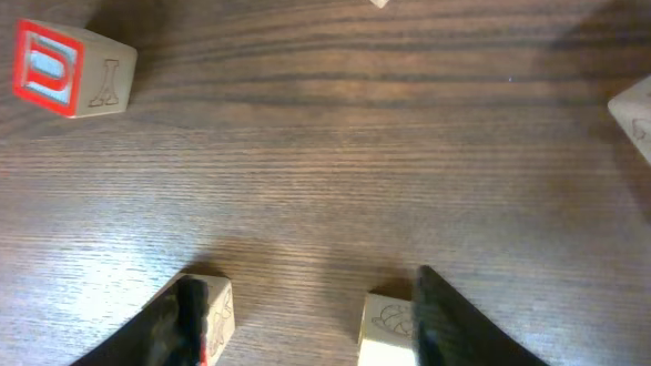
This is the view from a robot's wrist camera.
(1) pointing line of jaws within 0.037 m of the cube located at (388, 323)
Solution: no
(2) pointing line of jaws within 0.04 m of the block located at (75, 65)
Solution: no
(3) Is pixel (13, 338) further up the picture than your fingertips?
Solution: no
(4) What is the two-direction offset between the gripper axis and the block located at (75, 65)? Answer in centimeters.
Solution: left 8.1, up 4.8
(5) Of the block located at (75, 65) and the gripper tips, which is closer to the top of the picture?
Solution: the block located at (75, 65)
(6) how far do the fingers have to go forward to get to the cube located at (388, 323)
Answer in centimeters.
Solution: 3.2
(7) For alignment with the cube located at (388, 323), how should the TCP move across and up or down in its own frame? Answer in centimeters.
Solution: right 3.8, down 4.8
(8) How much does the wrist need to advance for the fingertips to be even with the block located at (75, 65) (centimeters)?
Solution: 6.5
